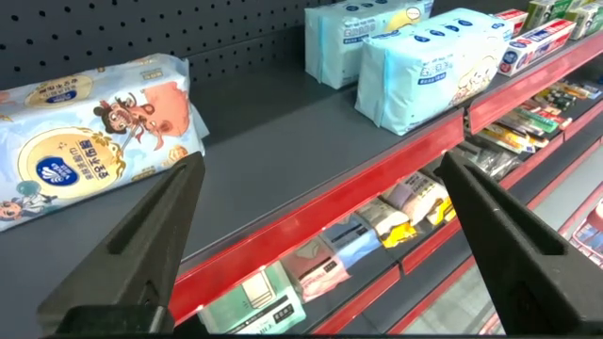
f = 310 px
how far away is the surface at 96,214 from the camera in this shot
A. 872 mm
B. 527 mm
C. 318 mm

C.

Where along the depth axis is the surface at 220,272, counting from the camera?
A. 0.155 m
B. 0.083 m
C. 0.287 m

C.

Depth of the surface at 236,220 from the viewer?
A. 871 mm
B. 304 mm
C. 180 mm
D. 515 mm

B.

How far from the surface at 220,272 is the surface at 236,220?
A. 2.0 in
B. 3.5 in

A.

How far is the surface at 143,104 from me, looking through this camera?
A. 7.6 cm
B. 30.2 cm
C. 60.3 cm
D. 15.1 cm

B.

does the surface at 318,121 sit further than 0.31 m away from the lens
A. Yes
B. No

A.

